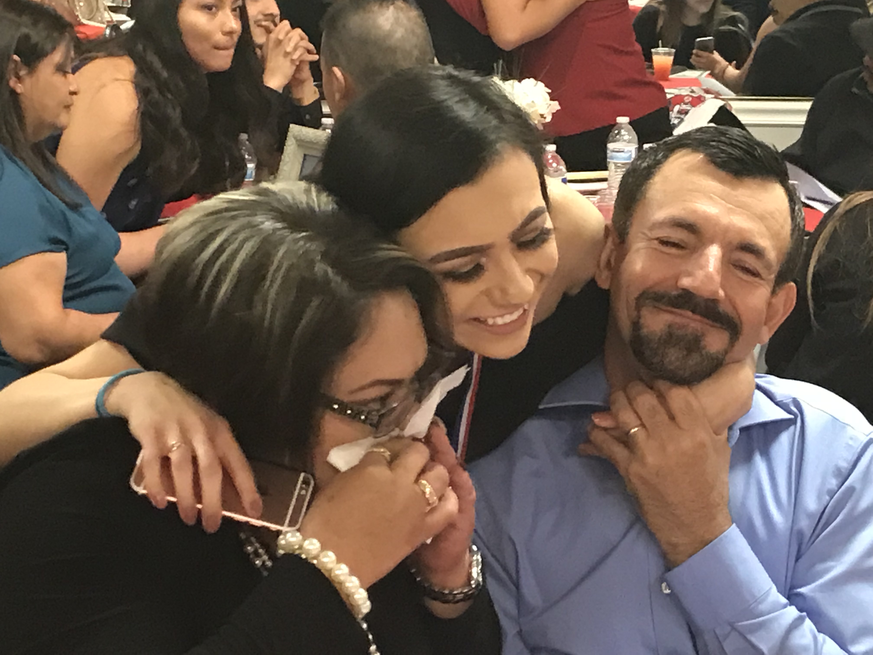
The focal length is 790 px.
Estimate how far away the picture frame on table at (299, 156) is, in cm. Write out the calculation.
Edge pixels: (310, 128), (295, 180)
True size ≈ 15.4 cm
Apparent size = √((310 - 295)² + (180 - 128)²) = 54 px
Depth = focal length · true size / apparent size = 790 · 15.4 / 54 = 225.3 cm
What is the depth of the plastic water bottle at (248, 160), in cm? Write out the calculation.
Edge pixels: (245, 133), (252, 181)
True size ≈ 19.0 cm
Apparent size = √((252 - 245)² + (181 - 133)²) = 49 px
Depth = focal length · true size / apparent size = 790 · 19.0 / 49 = 306.3 cm
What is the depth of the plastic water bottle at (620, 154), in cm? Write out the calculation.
Edge pixels: (618, 116), (614, 200)
True size ≈ 25.3 cm
Apparent size = √((618 - 614)² + (200 - 116)²) = 84 px
Depth = focal length · true size / apparent size = 790 · 25.3 / 84 = 237.9 cm
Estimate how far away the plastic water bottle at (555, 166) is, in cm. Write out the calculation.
Edge pixels: (547, 144), (566, 182)
True size ≈ 12.9 cm
Apparent size = √((566 - 547)² + (182 - 144)²) = 42 px
Depth = focal length · true size / apparent size = 790 · 12.9 / 42 = 242.6 cm
